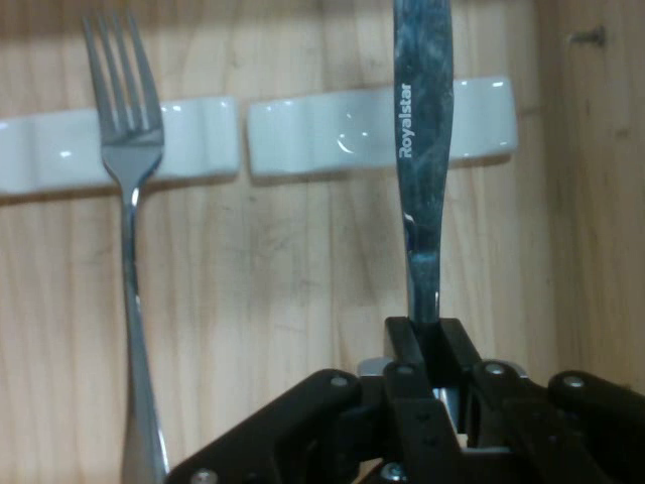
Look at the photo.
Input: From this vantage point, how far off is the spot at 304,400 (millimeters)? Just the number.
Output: 125
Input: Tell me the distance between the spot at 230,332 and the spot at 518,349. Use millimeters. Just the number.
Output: 127
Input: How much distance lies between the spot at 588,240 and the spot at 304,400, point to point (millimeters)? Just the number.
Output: 170
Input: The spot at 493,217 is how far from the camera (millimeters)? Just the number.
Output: 270
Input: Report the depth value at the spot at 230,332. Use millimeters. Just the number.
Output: 273
